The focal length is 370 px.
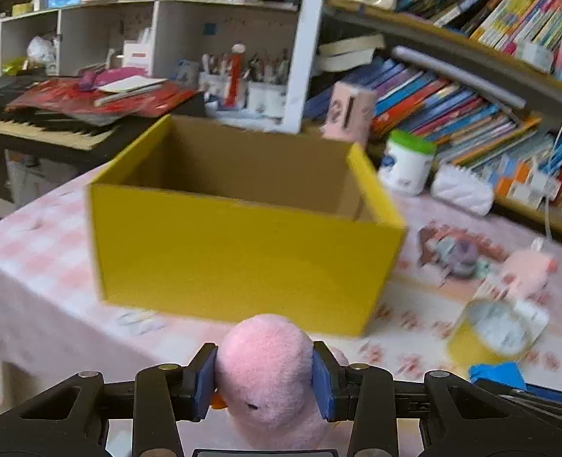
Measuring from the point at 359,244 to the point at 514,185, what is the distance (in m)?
0.614

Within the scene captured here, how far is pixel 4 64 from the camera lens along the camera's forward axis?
98.8 cm

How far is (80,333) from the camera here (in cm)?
28.7

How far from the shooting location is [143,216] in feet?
0.827

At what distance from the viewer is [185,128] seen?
0.428m

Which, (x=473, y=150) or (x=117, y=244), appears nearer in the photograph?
(x=117, y=244)

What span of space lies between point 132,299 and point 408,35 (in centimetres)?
75.3

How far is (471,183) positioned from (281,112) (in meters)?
0.507

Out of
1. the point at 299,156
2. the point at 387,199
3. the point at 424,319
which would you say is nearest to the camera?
the point at 387,199

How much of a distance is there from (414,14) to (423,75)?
0.138 metres

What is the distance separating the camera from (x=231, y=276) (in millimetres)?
285

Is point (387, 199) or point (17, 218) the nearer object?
point (387, 199)

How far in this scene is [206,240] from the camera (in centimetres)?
26.6

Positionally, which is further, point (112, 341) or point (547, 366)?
point (547, 366)

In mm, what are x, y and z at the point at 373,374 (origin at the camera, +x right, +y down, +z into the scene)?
(27, 41, 96)

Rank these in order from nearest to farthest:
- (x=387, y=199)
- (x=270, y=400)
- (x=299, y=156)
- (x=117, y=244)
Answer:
1. (x=270, y=400)
2. (x=117, y=244)
3. (x=387, y=199)
4. (x=299, y=156)

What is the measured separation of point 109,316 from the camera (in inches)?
11.23

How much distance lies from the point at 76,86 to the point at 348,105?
2.058 ft

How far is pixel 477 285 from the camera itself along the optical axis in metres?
0.433

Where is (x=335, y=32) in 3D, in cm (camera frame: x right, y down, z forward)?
(12.6, -44.4, 73.7)

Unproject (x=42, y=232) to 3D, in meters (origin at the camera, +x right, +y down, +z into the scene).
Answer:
(-0.278, -0.001, 0.366)

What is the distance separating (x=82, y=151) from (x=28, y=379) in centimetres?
79.7

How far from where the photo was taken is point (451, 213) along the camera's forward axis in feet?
2.064
